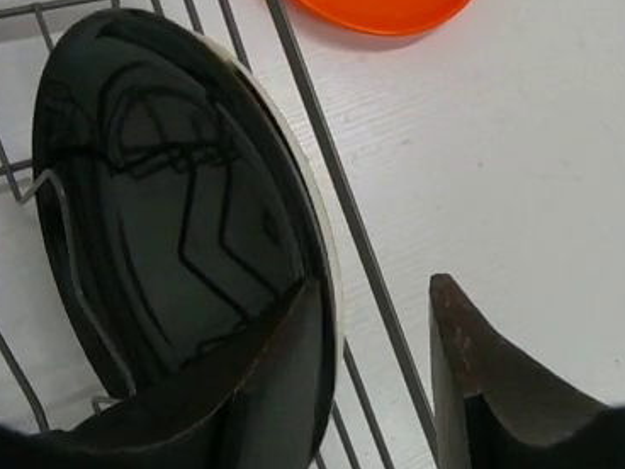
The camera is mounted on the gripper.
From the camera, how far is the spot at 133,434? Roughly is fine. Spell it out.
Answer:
three inches
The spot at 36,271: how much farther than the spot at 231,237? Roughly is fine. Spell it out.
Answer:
five inches
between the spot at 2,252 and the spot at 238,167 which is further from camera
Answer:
the spot at 2,252
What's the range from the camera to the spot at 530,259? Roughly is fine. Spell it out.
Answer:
fifteen inches
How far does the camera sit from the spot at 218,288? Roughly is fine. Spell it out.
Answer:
seven inches
